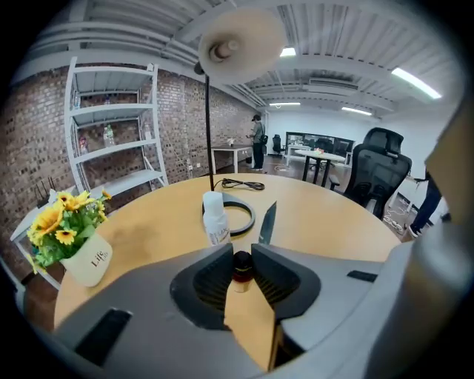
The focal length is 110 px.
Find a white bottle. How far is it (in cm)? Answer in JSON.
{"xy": [215, 217], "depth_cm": 15.4}
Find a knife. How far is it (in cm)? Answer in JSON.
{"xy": [269, 220], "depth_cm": 18.3}
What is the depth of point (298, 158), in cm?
491.2
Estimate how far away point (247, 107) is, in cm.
405.6
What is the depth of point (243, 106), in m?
3.739
